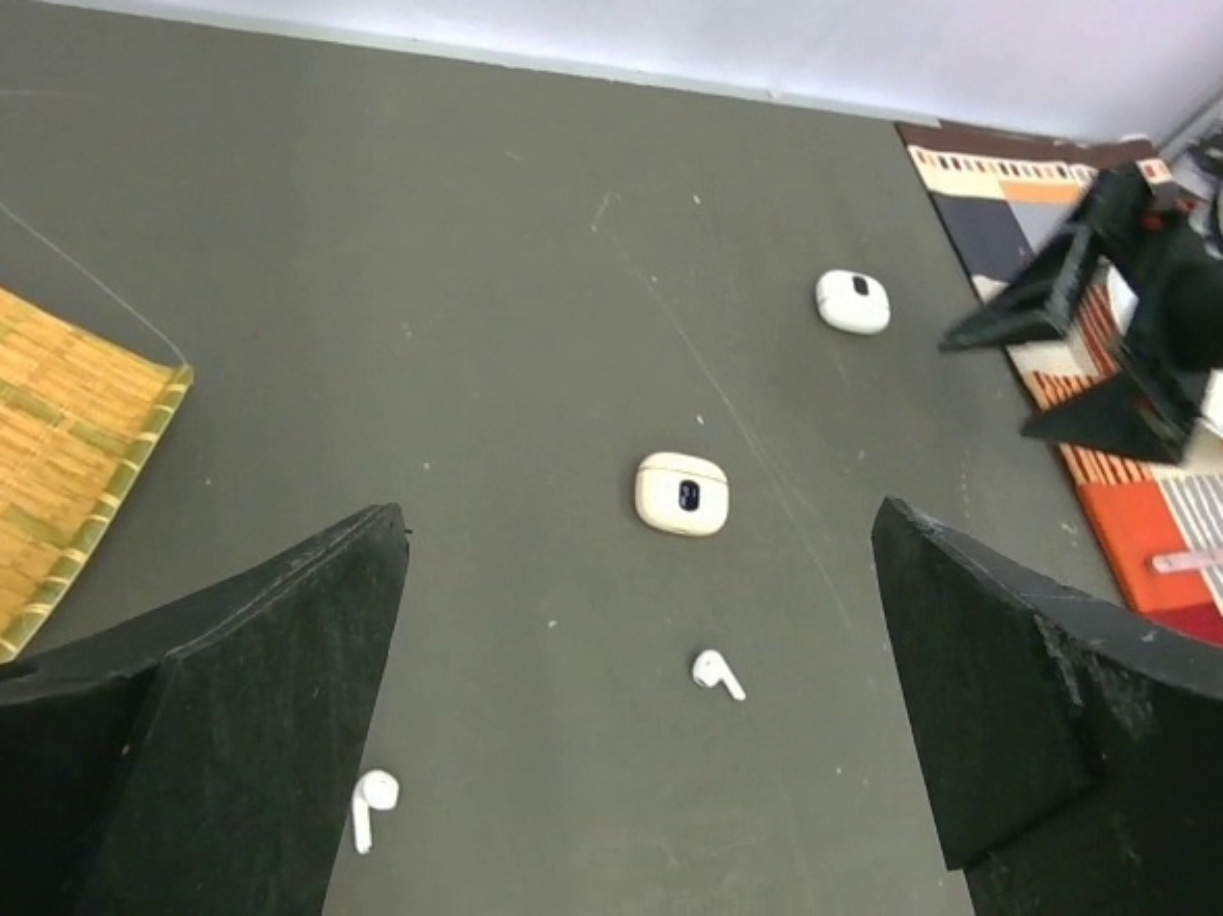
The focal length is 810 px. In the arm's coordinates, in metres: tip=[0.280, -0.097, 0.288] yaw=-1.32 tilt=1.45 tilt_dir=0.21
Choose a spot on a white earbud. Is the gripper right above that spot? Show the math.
White earbud: at (378, 790)
Where the gripper would land: (456, 769)
Offset right in the picture ≈ -0.033 m
Offset up in the picture ≈ -0.011 m
Picture right, in the arm's axes = (cos(yaw), sin(yaw)) = (cos(-1.32), sin(-1.32)) = (0.248, -0.969)
Picture up, in the arm's axes = (-sin(yaw), cos(yaw)) = (0.969, 0.248)
Move = offset right × picture right + offset up × picture up = -0.033 × (0.248, -0.969) + (-0.011) × (0.969, 0.248) = (-0.019, 0.029) m
Target = tip + move = (0.280, -0.097) + (-0.019, 0.029) = (0.261, -0.068) m
Length of the move = √((-0.019)² + 0.029²) = 0.035 m
Lined up (within 0.02 m)? 0.035 ≥ 0.02, so no
